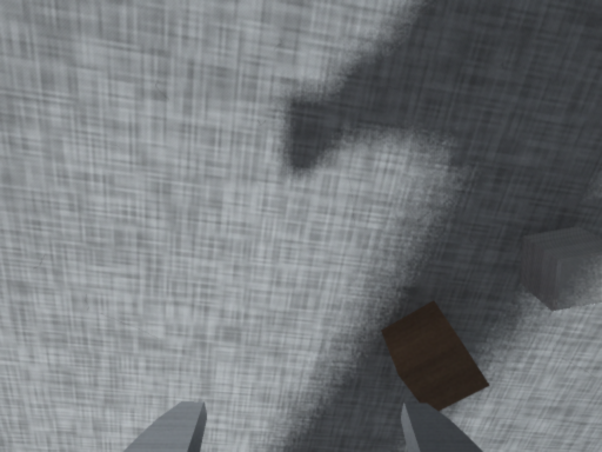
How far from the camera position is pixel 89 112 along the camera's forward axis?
18.1 cm

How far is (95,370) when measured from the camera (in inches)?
9.52

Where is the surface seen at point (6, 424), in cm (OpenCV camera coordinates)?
(-20.5, 13.8, 25.6)

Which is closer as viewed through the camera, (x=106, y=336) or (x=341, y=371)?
(x=106, y=336)

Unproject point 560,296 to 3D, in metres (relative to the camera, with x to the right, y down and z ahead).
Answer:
(0.139, 0.038, 0.197)

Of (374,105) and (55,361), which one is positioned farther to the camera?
(55,361)

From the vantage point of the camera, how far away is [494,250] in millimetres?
222

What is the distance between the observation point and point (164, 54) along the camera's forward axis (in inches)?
6.82

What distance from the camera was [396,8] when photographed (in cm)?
17.1

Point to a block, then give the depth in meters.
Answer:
[433, 358], 0.201 meters

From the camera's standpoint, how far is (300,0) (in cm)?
16.8

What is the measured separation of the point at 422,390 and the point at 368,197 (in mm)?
114

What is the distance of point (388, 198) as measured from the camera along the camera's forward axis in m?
0.206

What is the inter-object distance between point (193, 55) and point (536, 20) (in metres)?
0.164

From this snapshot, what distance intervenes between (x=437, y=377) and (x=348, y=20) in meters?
0.192

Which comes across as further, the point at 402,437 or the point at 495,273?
the point at 402,437

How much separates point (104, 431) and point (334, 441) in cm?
16.8

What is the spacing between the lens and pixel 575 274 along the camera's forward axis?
0.632 feet
